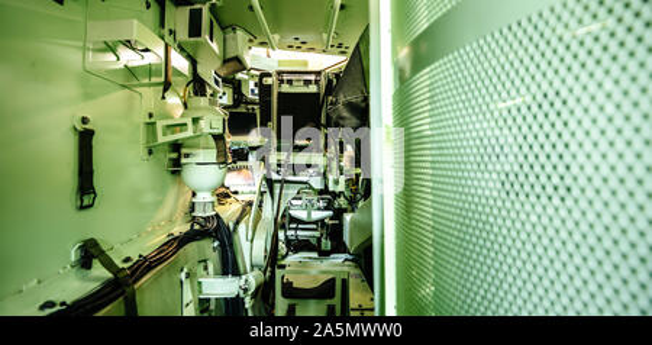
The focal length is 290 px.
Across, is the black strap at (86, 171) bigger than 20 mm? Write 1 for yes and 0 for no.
1

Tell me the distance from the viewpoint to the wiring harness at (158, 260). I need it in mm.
977 mm

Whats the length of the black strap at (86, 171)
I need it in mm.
225 mm

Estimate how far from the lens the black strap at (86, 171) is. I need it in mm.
828 mm

